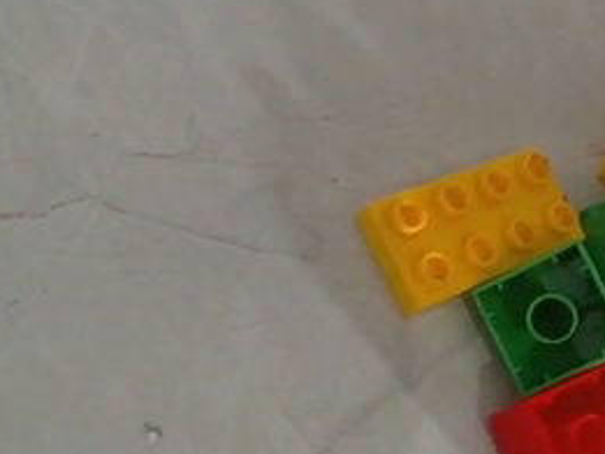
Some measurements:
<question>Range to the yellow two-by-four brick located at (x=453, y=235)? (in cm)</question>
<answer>24.8 cm</answer>
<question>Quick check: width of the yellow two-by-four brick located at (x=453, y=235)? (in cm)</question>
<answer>3.0 cm</answer>
